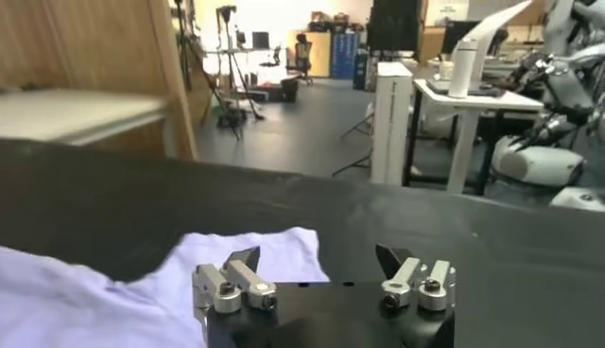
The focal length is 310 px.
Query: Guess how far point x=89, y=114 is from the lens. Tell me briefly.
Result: Close to 0.94 m.
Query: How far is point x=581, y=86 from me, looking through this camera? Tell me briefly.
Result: Somewhere near 2.07 m.
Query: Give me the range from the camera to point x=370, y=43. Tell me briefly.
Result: 1.94 m from the camera.
